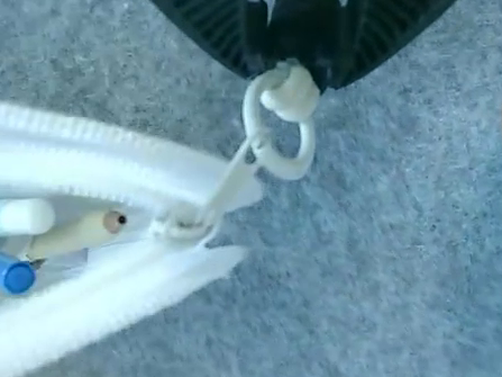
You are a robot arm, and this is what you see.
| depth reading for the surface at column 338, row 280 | 240 millimetres |
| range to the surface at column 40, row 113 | 242 millimetres |
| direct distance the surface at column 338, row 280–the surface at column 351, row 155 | 63 millimetres |
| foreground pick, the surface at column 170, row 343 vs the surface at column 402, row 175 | The surface at column 402, row 175 |
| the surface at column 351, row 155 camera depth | 218 millimetres |
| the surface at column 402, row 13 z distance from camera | 99 millimetres |
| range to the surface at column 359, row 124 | 212 millimetres |
